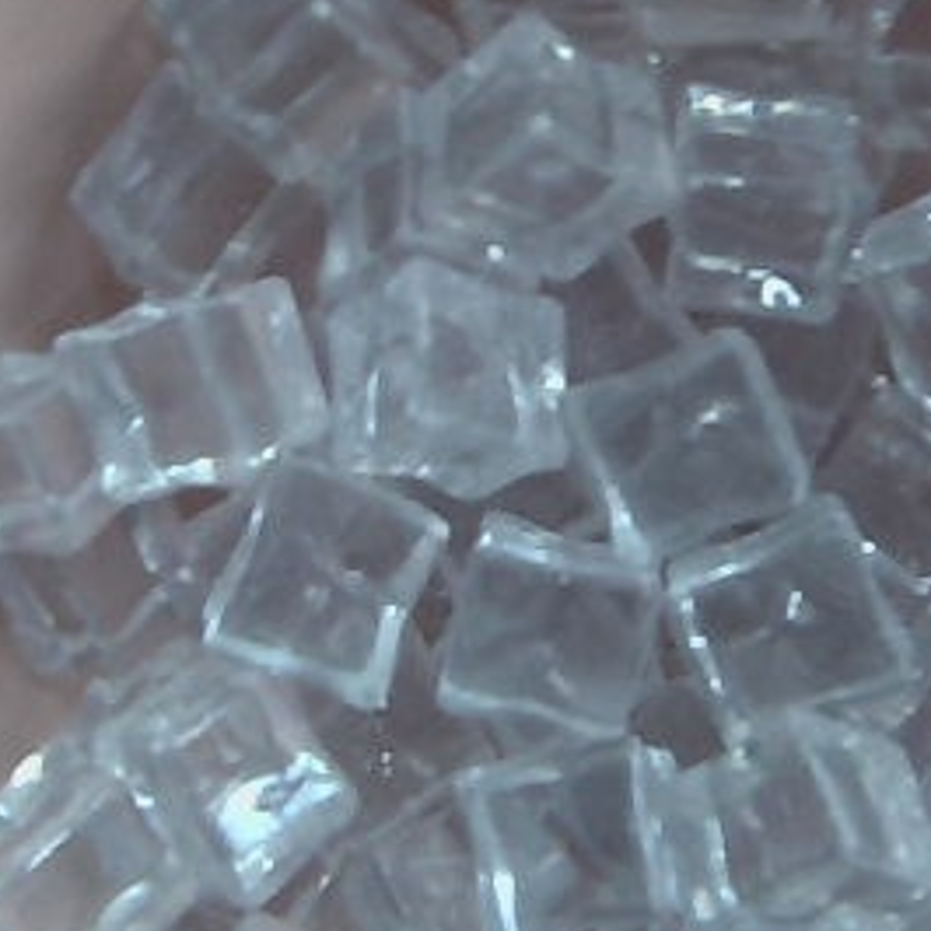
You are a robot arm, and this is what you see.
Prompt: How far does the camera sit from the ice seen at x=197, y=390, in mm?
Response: 195 millimeters, roughly.

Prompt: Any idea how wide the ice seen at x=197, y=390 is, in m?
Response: About 0.028 meters, judging by the image.

